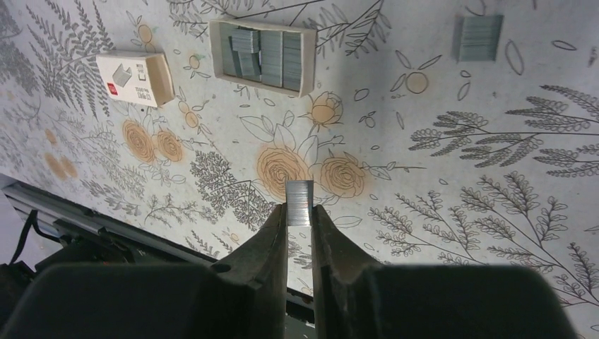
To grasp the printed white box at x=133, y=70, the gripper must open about 34 mm.
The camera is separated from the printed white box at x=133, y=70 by 194 mm.
